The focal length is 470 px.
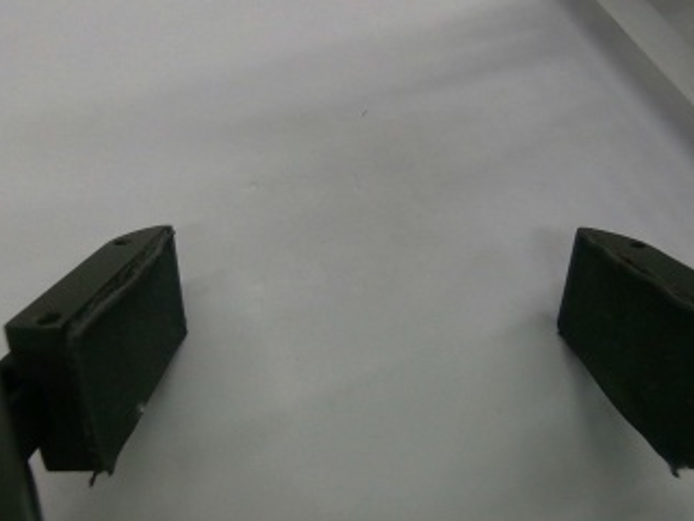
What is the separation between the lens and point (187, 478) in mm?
115

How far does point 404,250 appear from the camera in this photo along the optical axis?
143 millimetres

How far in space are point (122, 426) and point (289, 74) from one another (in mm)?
132

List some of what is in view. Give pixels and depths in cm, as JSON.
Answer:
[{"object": "plain pale counter", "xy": [339, 153], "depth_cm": 15.7}]

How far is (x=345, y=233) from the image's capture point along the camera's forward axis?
145 millimetres

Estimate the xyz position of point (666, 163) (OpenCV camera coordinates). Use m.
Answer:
(0.108, -0.033, 0.159)

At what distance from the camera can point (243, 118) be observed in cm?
16.1

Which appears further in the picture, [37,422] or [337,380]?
[337,380]

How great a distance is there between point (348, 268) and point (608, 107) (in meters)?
0.112

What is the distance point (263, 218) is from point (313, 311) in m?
0.034

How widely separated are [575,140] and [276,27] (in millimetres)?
117

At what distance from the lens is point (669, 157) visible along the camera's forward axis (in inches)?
6.30

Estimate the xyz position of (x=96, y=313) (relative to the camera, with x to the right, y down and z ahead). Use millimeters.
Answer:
(-39, 8, 73)

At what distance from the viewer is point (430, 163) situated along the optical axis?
0.512ft

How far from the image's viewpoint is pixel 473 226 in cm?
14.7

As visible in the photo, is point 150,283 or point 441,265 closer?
point 150,283

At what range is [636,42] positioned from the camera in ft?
0.571
